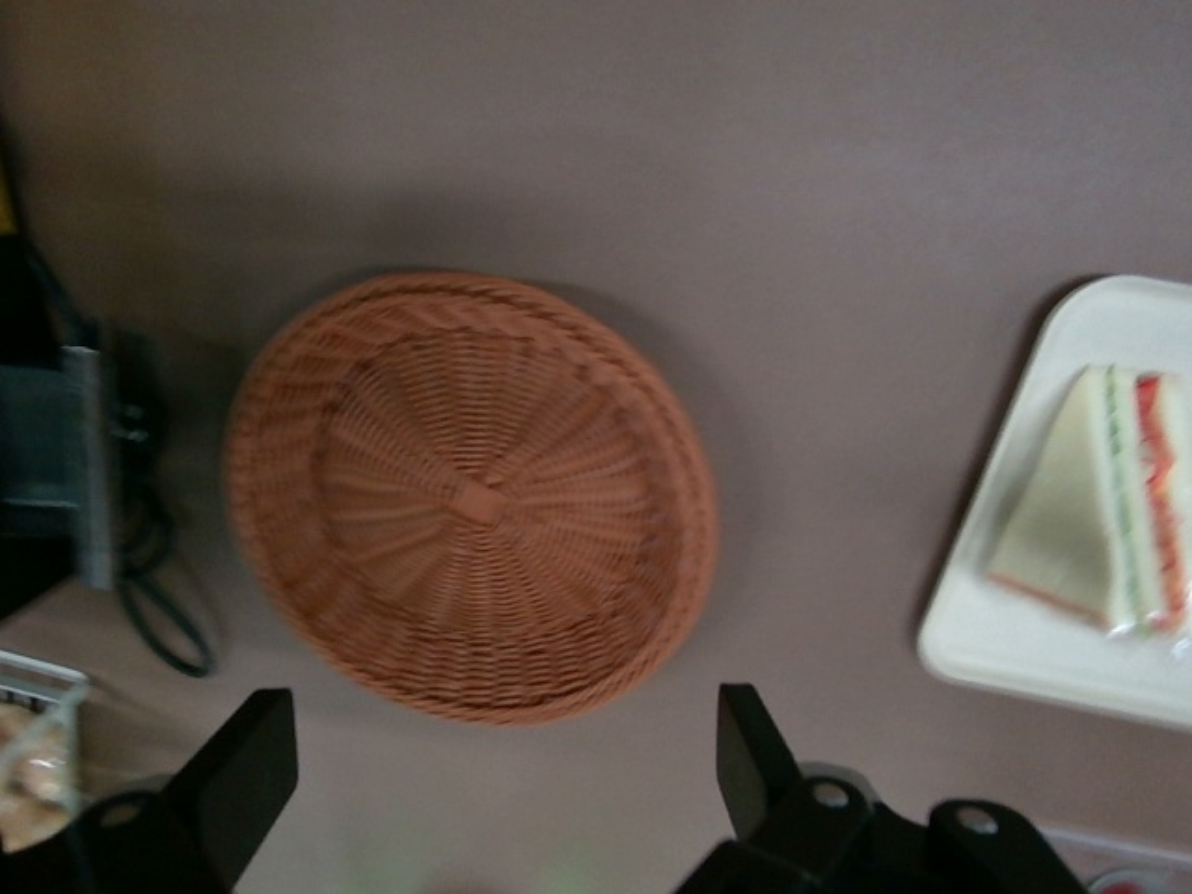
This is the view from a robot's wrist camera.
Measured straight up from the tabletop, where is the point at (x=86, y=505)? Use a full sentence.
The point at (x=86, y=505) is 83 mm above the tabletop.
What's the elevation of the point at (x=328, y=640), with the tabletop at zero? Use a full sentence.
The point at (x=328, y=640) is 50 mm above the tabletop.
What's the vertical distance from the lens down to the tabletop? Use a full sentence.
The lens's height over the tabletop is 417 mm.
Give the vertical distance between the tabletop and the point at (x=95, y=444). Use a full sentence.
Relative to the tabletop, the height of the point at (x=95, y=444) is 79 mm.
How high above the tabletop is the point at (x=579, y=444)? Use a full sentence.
Relative to the tabletop, the height of the point at (x=579, y=444) is 17 mm.
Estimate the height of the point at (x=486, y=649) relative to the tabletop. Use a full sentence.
The point at (x=486, y=649) is 21 mm above the tabletop.
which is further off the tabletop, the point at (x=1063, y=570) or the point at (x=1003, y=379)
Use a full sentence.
Of the point at (x=1063, y=570) and the point at (x=1003, y=379), the point at (x=1063, y=570) is higher.
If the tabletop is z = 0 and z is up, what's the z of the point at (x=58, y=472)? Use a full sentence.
The point at (x=58, y=472) is 53 mm above the tabletop.
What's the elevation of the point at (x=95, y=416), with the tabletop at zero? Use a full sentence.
Measured up from the tabletop, the point at (x=95, y=416) is at 77 mm.
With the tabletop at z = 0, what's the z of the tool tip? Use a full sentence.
The tool tip's height over the tabletop is 289 mm.
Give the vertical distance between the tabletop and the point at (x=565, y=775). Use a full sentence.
Relative to the tabletop, the height of the point at (x=565, y=775) is 0 mm.
